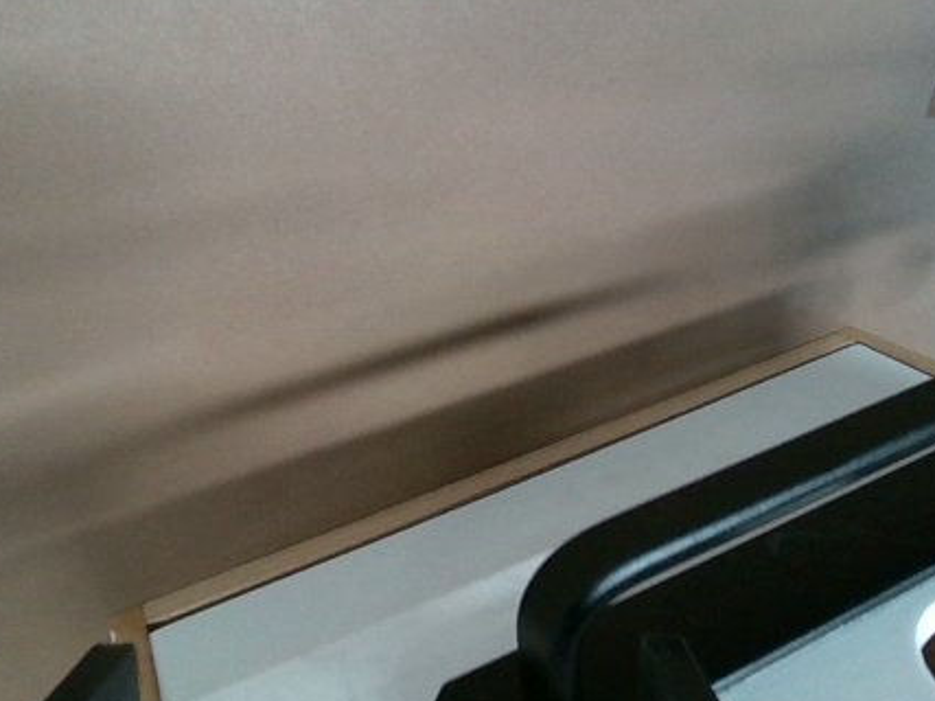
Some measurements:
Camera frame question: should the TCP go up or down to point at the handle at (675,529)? up
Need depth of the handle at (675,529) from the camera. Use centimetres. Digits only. 19.6
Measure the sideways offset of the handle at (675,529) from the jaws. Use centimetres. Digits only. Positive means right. +6.3
